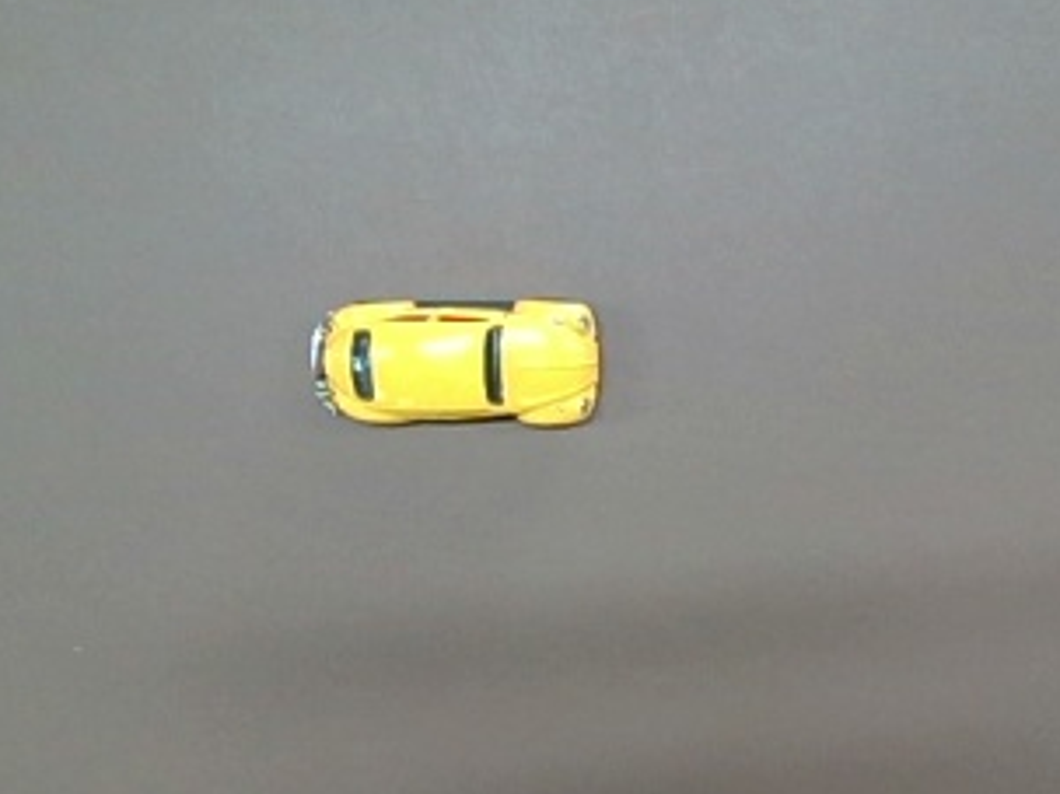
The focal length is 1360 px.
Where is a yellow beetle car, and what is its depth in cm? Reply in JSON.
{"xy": [397, 362], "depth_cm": 50.5}
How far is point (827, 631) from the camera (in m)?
0.56
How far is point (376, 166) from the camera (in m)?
0.52
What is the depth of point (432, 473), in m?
0.55
